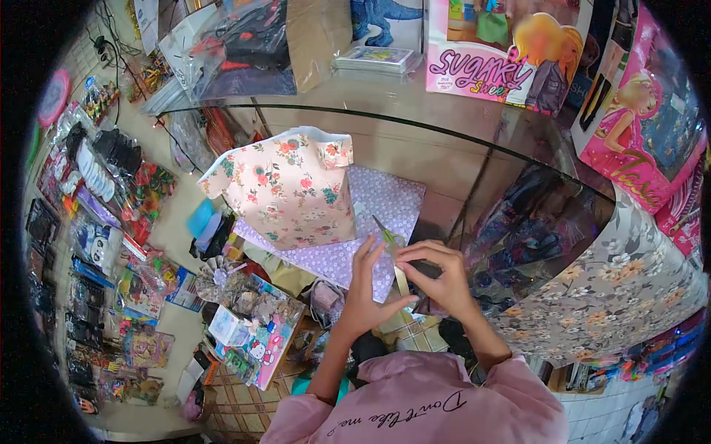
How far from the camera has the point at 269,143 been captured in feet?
1.042

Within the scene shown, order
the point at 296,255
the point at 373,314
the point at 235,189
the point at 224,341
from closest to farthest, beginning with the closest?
the point at 373,314, the point at 235,189, the point at 296,255, the point at 224,341

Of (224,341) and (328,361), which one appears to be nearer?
(328,361)

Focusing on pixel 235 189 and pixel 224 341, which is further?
pixel 224 341

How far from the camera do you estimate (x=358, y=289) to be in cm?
31.7

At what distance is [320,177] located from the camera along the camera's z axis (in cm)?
35.5

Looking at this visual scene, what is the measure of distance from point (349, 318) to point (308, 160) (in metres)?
0.250

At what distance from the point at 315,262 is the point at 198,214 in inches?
42.05

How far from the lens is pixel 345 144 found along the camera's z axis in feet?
0.964

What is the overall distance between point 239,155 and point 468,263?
66.1cm

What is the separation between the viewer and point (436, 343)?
125.0 cm

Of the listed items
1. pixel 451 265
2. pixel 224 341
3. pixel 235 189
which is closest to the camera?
pixel 451 265

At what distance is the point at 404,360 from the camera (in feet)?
1.444

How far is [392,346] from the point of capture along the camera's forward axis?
127.0 cm

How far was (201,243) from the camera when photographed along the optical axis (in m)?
1.051

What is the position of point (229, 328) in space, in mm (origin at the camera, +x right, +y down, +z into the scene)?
(-604, 465, 758)

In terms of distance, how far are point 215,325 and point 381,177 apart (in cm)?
94.2

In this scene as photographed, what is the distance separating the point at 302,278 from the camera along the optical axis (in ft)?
3.713

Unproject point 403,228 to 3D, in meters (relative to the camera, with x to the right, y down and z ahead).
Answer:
(0.081, 0.020, 0.558)

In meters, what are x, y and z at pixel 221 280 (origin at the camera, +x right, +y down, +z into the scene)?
(-0.615, 0.251, 0.766)

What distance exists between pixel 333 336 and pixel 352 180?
0.429 meters

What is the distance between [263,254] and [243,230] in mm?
480

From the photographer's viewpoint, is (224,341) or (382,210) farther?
(224,341)
